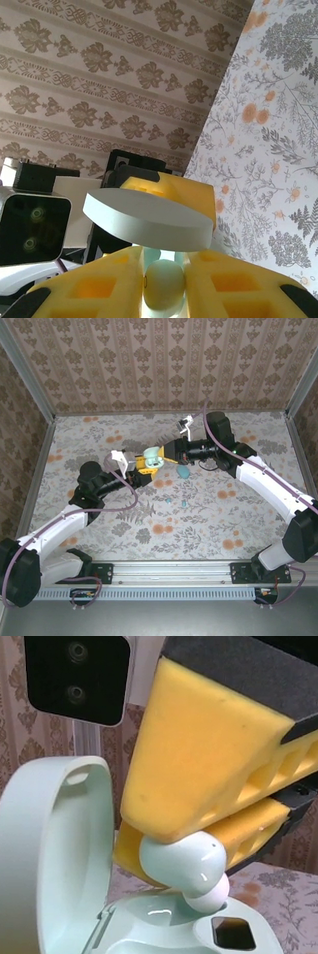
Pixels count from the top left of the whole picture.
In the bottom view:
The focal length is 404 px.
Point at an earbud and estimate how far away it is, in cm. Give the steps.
Pixel: (186, 867)
Endpoints: (149, 877), (225, 871)
Apparent span = sqrt((225 - 149)^2 + (877 - 871)^2) = 76 px
Actual span ≈ 1.8 cm
Depth = focal length * actual span / apparent span = 404 * 1.8 / 76 = 9.6 cm
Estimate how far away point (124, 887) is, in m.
0.645
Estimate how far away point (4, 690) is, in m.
0.663
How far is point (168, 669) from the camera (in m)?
0.091
